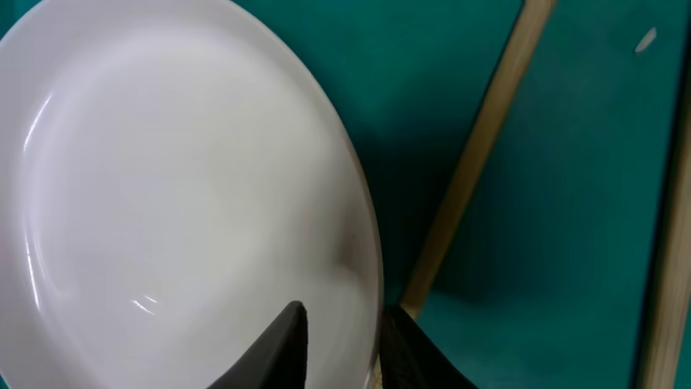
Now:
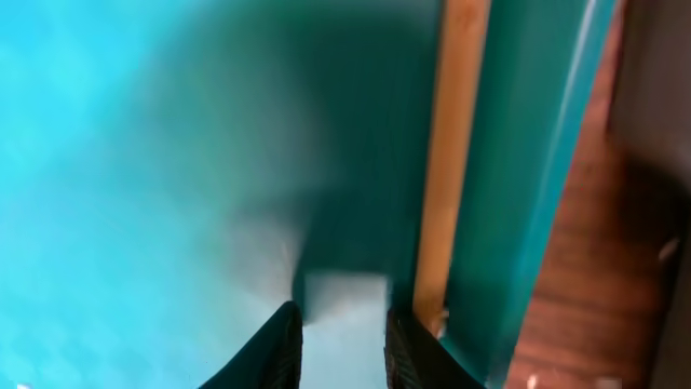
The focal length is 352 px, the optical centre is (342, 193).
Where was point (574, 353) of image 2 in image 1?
out of view
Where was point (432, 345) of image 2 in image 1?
on the gripper
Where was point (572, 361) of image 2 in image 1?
out of view
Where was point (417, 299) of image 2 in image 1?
moved
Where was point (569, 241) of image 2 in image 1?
out of view
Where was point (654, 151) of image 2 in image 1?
out of view
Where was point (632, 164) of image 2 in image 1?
out of view
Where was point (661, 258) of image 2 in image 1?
out of view
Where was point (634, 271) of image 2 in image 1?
out of view
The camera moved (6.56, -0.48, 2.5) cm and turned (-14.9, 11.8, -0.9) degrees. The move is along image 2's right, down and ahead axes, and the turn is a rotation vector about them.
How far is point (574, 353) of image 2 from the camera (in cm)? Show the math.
Same point in image 1: out of view, so can't triangulate
Depth ≈ 9.8 cm
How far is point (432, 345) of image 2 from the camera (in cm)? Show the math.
Same point in image 1: it moves with the camera, so can't triangulate
Depth ≈ 6.9 cm
